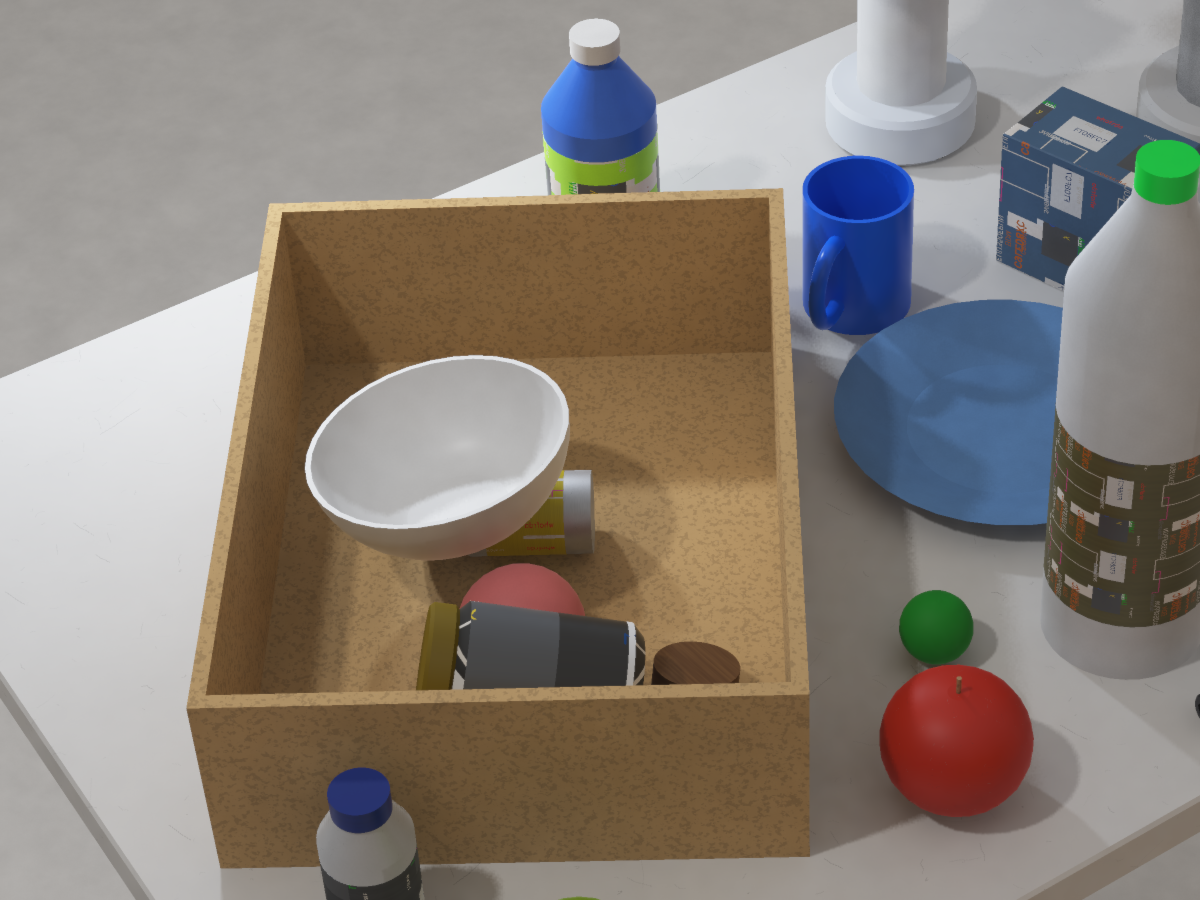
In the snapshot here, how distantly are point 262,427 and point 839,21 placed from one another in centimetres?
183.9

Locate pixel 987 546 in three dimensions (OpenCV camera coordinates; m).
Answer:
(0.217, 0.054, 1.622)

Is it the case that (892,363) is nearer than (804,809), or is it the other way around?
(804,809)

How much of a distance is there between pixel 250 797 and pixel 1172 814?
46.7cm

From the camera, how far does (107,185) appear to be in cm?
314.6

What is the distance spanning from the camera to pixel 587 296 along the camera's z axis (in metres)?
1.73

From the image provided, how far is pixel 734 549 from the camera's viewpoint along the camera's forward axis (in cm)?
162.6

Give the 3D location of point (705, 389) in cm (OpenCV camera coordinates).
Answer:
(6.3, -3.6, 172.9)

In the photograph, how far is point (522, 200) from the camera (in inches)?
66.24

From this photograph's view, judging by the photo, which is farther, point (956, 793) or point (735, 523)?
point (735, 523)

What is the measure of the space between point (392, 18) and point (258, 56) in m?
0.16

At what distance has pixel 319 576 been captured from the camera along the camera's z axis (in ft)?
5.34

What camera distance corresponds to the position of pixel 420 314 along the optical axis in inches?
68.35

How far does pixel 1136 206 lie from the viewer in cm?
137.7

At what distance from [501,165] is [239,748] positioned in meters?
1.78

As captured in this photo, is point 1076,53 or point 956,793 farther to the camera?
point 1076,53

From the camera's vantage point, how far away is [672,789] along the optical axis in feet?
4.69
